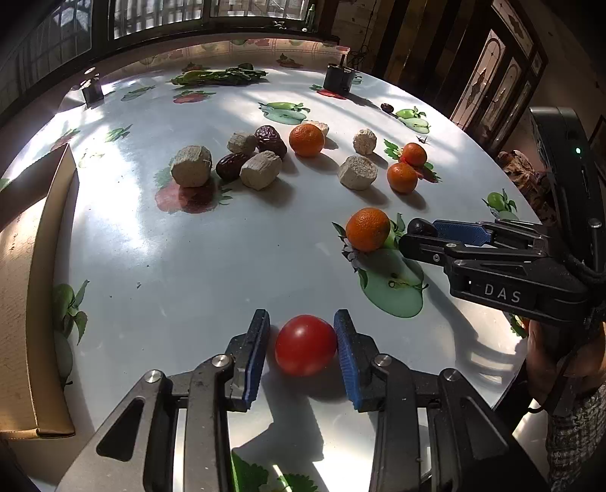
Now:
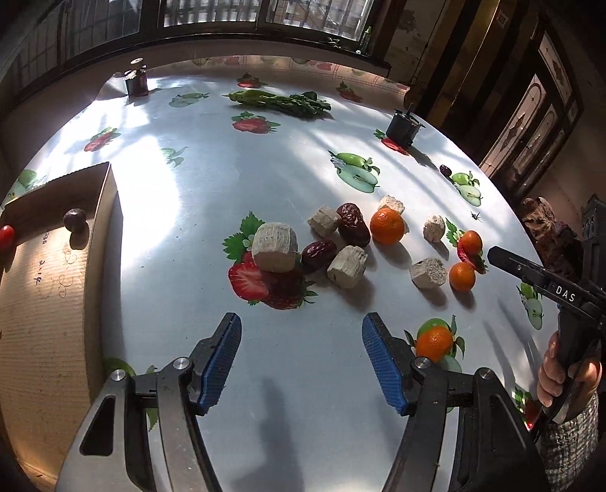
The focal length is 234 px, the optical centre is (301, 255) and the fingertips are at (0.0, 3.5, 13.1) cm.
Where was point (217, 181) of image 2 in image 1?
[154, 140]
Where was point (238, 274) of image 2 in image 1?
[163, 194]
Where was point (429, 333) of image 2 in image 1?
[357, 215]
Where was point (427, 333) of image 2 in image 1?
[355, 216]
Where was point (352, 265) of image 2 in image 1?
[258, 162]
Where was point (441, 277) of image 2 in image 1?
[371, 173]
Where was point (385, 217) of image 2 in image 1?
[299, 129]
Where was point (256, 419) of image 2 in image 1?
[166, 315]
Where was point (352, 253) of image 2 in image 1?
[260, 155]
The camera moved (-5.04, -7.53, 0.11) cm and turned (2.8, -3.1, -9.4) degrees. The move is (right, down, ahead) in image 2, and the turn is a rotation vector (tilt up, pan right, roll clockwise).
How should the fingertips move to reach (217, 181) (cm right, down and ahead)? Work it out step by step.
Same point in image 1: (154, 140)
Lens distortion: too large to triangulate
Depth by eye ≈ 22.6 cm
Right of the camera ≈ -8.9 cm
Down from the camera ≈ -7.8 cm
From the fingertips = (right, down, depth) - fingertips = (-8.9, -7.8, 22.6) - (0.0, 3.5, 13.1) = (-8.9, -11.3, 9.5) cm
Between the fingers? no
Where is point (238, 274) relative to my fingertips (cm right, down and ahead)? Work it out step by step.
Same point in image 1: (163, 194)
Lens distortion: too large to triangulate
Depth by eye ≈ 17.5 cm
Right of the camera ≈ -4.9 cm
Down from the camera ≈ 1.5 cm
From the fingertips = (right, down, depth) - fingertips = (-4.9, 1.5, 17.5) - (0.0, 3.5, 13.1) = (-4.9, -2.0, 4.4) cm
Between the fingers? no
